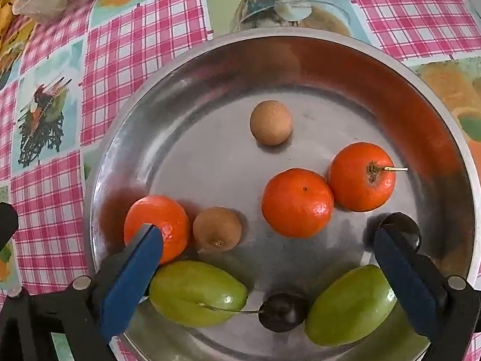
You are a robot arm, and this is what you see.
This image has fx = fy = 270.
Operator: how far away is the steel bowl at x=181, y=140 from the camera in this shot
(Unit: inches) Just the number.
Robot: 6.8
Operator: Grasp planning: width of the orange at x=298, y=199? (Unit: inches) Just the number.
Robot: 1.4
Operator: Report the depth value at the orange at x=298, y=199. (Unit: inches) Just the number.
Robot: 5.1
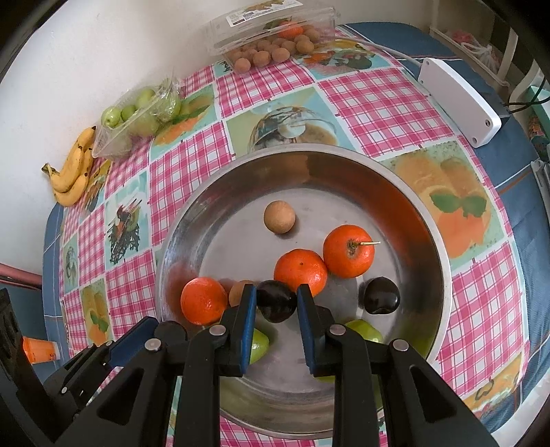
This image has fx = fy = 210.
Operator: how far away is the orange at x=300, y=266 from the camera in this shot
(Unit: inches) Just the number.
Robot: 5.5
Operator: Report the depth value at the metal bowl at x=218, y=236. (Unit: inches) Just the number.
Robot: 7.6
